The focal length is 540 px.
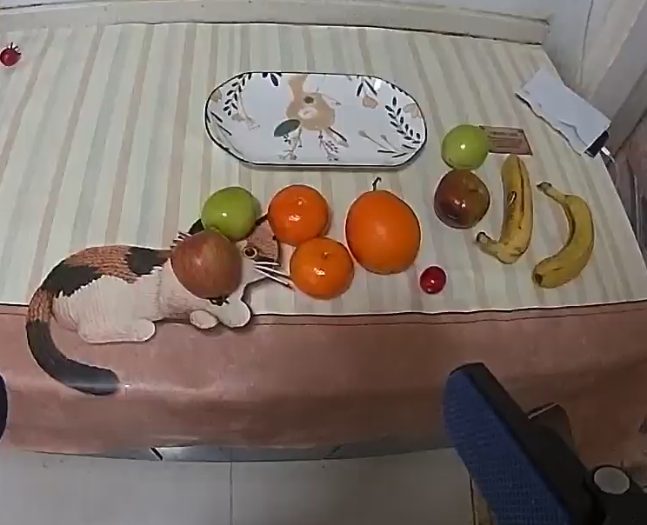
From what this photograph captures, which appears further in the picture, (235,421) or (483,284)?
(483,284)

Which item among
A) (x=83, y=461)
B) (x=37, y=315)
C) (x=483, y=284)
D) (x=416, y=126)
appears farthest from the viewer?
(x=83, y=461)

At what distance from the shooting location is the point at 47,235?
529 millimetres

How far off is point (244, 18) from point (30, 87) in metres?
0.340

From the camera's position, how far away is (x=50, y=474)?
1.078 m

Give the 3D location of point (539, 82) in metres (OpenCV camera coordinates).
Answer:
(0.352, -0.270, 0.758)

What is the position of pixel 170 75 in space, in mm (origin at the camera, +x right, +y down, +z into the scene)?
(-205, -257, 674)

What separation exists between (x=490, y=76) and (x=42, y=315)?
2.321 feet

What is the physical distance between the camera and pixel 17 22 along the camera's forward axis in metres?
0.670

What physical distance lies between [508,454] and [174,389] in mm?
429

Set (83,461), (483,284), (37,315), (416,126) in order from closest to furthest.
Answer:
(37,315) < (483,284) < (416,126) < (83,461)

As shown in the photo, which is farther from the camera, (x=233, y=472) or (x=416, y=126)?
(x=233, y=472)

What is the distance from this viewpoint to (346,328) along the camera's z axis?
1.757ft

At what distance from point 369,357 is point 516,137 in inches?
15.63

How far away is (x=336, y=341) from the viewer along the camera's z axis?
1.730ft

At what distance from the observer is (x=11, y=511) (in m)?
1.013

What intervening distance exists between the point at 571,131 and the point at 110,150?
648 millimetres

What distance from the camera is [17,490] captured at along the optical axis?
3.418 feet

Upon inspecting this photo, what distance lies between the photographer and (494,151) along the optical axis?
688mm

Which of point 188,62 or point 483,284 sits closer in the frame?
point 483,284

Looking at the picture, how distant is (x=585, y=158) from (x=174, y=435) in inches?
26.31

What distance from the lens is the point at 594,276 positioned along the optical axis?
0.618 meters

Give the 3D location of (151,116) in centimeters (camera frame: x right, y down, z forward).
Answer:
(-21.5, -18.5, 63.1)
